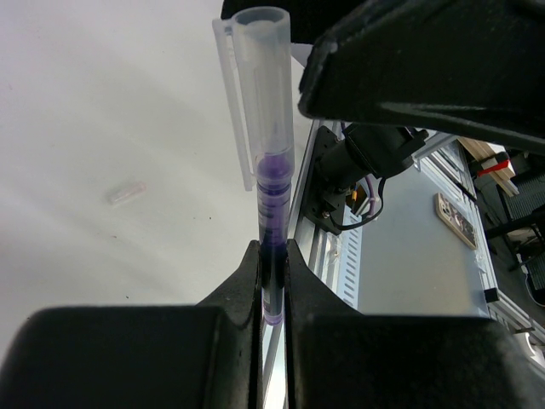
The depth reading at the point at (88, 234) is 26.7 centimeters.
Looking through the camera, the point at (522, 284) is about 374.2 centimeters away.
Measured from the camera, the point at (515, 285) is 358.2 centimeters away.
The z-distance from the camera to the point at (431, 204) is 74.2 centimeters.
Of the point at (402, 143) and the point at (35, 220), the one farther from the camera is the point at (402, 143).
